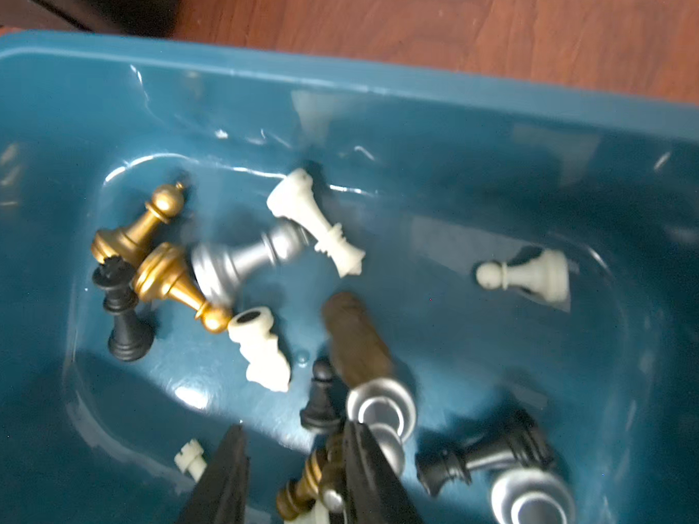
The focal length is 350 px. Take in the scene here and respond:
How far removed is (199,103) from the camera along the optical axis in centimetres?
9.4

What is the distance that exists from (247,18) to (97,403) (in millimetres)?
175

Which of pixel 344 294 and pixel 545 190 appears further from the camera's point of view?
pixel 344 294

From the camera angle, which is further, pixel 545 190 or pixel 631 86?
pixel 631 86

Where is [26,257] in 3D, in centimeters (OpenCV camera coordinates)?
(-12.8, -0.1, 12.1)

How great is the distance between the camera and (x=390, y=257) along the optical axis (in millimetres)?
134

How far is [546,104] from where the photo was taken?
6.9 cm

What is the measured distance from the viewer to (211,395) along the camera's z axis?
144 millimetres

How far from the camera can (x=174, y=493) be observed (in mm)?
146

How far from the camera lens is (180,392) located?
5.69 inches

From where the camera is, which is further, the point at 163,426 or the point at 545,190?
the point at 163,426

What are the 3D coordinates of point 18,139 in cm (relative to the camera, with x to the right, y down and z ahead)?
(-11.5, -3.9, 10.3)

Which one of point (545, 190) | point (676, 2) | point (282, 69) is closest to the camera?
point (282, 69)

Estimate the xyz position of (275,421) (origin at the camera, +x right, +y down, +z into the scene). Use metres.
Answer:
(-0.032, 0.062, 0.142)

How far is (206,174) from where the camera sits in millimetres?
138

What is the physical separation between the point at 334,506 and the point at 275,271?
0.082 metres

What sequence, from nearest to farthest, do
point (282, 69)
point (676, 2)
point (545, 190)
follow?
1. point (282, 69)
2. point (545, 190)
3. point (676, 2)

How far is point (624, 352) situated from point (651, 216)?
1.97 inches

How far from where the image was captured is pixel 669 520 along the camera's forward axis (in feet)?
0.388

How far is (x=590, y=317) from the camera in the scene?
13.0cm

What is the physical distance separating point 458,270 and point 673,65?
89 mm

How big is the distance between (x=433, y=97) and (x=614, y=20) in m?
0.099

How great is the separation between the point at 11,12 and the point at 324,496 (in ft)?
0.694
